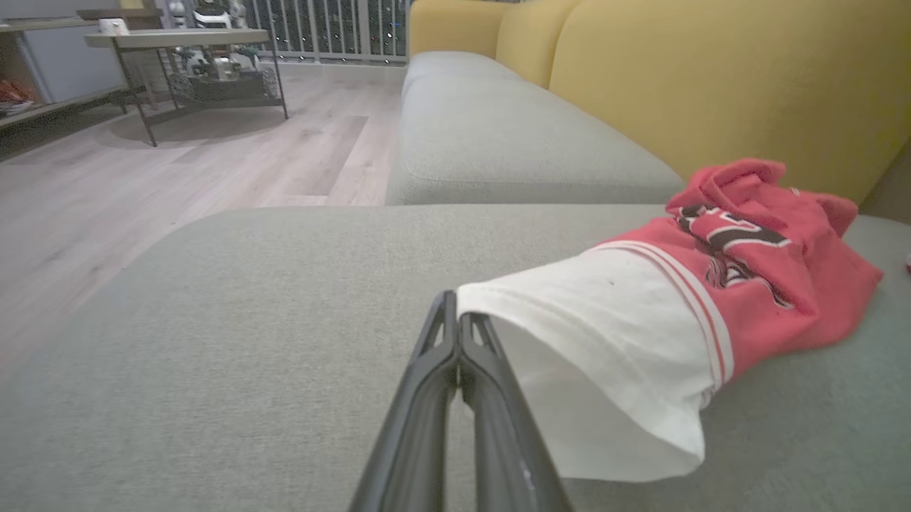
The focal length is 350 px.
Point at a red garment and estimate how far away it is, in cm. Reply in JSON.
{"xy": [776, 283], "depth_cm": 19.7}
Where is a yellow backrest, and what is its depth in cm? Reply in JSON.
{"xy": [729, 80], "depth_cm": 56.7}
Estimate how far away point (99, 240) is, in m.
0.922
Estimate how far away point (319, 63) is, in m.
2.988
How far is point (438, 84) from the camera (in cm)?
113.4
